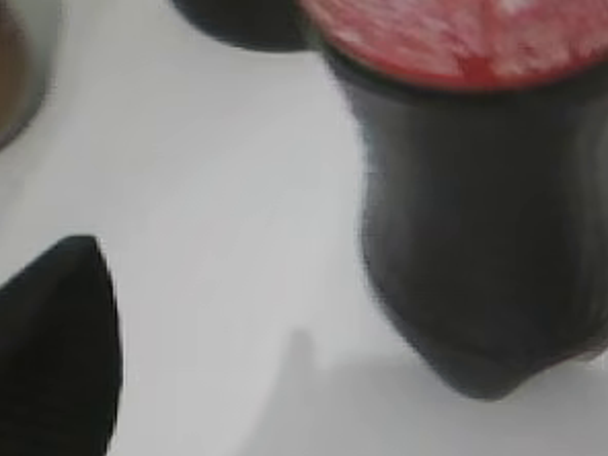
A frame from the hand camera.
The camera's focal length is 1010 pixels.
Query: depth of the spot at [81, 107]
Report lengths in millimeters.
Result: Somewhere near 274 millimeters.
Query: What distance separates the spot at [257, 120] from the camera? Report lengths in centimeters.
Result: Roughly 26.0 centimeters.
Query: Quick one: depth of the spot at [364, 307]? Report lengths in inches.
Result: Its depth is about 8.8 inches.
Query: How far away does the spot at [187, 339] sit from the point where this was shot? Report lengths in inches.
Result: 9.0 inches from the camera.
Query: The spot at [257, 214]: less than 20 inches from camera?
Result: Yes.
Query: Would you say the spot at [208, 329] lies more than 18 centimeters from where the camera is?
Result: Yes.
